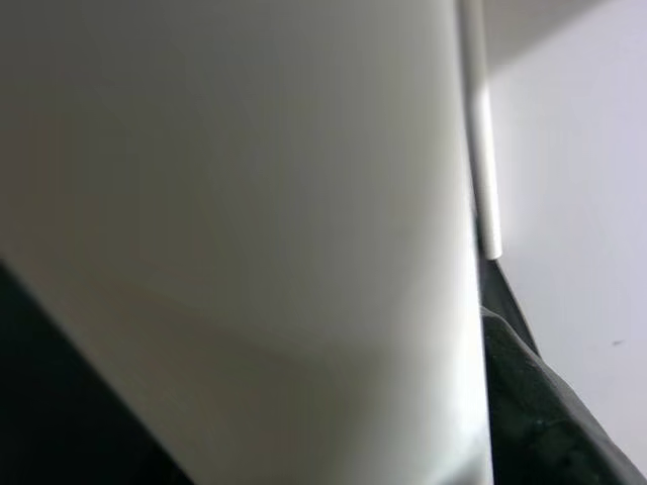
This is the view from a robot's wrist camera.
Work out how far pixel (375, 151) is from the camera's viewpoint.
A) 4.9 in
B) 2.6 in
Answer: B) 2.6 in
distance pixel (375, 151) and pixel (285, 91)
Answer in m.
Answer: 0.020 m
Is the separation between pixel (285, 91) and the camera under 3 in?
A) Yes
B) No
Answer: A) Yes
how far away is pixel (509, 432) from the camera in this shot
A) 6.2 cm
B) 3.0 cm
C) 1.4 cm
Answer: A) 6.2 cm
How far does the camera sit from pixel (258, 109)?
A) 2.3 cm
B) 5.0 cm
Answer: B) 5.0 cm
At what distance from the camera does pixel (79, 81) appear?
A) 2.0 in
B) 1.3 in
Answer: A) 2.0 in
